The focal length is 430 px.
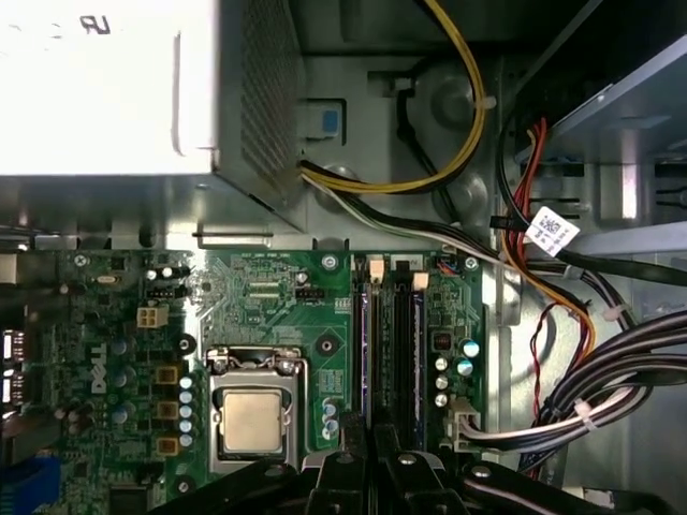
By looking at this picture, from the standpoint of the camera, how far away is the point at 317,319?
22.1 centimetres

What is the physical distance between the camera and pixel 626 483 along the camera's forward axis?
0.231m

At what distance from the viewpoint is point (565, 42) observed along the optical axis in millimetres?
170

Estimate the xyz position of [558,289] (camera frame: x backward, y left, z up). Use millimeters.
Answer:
(-197, -101, -13)

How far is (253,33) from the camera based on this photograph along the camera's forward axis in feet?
0.362

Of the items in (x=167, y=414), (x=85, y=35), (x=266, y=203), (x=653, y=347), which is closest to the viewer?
(x=85, y=35)

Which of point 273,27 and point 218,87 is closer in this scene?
point 218,87

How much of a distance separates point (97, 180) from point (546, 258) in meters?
0.182

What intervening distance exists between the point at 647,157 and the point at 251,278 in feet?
0.683

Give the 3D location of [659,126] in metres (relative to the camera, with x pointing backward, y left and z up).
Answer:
(-0.162, -0.122, 0.052)

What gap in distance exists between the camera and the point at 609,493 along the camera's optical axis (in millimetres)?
172

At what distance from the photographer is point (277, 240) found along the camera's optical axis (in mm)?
228

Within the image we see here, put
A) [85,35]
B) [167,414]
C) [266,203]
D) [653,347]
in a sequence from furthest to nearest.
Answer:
[167,414], [653,347], [266,203], [85,35]

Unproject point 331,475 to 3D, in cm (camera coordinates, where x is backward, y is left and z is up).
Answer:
(-9.8, 0.2, -4.9)

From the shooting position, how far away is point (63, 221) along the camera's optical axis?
0.578 ft

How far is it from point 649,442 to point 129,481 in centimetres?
28.1

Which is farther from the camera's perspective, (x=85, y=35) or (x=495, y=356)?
(x=495, y=356)

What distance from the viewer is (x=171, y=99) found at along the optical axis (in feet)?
0.266

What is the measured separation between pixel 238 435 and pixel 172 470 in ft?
0.140

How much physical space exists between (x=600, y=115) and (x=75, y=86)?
16.4cm

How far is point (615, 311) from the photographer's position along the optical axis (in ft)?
0.575

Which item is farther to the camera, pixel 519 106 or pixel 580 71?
pixel 519 106

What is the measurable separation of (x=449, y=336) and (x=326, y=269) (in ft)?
0.230
